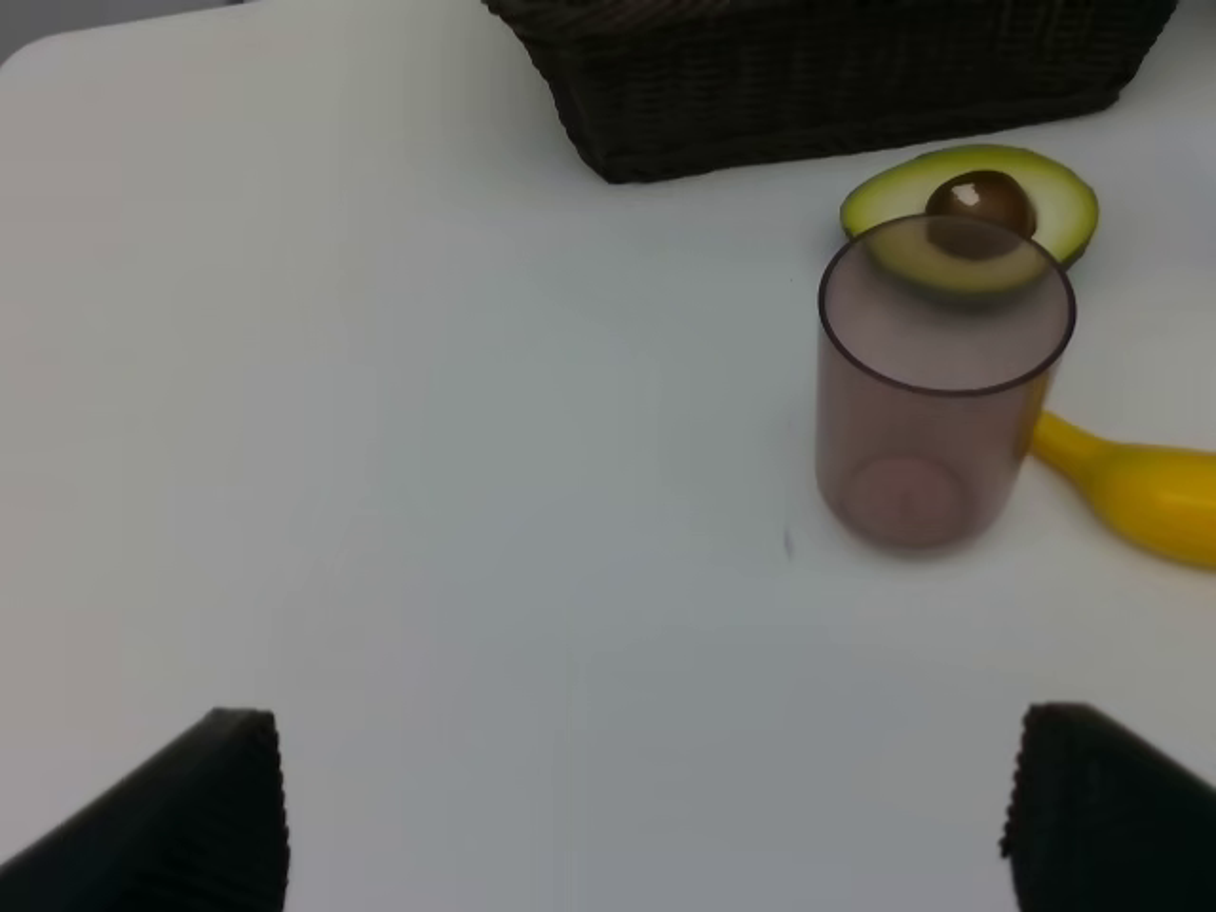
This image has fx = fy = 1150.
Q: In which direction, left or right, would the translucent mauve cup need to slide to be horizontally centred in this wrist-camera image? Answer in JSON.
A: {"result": "left"}
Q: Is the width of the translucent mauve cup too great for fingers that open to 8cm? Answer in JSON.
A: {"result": false}
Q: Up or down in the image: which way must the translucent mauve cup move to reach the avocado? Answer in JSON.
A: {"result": "up"}
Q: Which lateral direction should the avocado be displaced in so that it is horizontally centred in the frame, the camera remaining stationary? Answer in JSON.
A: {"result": "left"}
